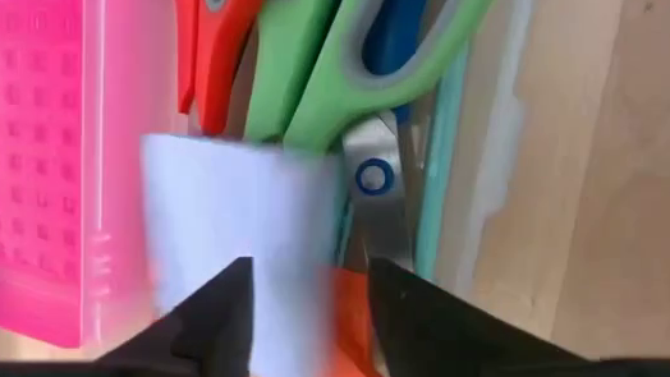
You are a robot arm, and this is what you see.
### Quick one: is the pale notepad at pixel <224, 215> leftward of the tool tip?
Yes

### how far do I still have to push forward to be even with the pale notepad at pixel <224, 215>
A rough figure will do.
2 cm

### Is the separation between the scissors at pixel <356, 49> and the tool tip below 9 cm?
Yes

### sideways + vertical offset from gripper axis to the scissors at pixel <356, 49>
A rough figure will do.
Right 1 cm, up 6 cm

